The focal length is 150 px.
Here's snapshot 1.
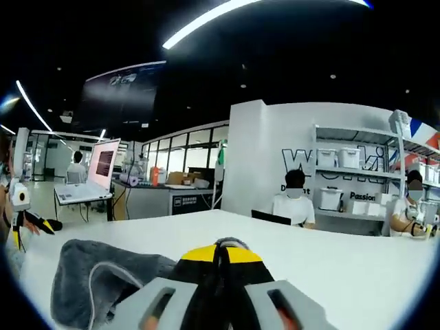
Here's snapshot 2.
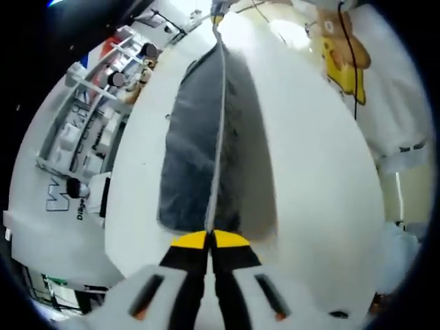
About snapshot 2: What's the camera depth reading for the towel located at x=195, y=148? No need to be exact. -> Roughly 0.3 metres.
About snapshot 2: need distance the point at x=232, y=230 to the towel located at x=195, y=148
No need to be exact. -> It's about 0.2 metres.
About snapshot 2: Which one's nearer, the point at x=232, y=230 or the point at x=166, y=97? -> Closer: the point at x=232, y=230
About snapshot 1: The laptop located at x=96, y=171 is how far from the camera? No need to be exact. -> I'd estimate 0.5 metres.
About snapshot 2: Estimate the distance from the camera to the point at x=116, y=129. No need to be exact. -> It's 1.9 metres away.
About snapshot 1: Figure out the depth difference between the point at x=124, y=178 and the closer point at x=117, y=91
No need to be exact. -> Around 1.4 metres deeper.
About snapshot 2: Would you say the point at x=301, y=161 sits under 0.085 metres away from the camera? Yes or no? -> No.
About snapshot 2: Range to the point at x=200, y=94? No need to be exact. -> 0.4 metres.
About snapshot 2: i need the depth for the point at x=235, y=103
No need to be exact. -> Somewhere near 0.3 metres.
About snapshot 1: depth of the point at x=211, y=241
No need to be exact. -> It's roughly 0.5 metres from the lens.
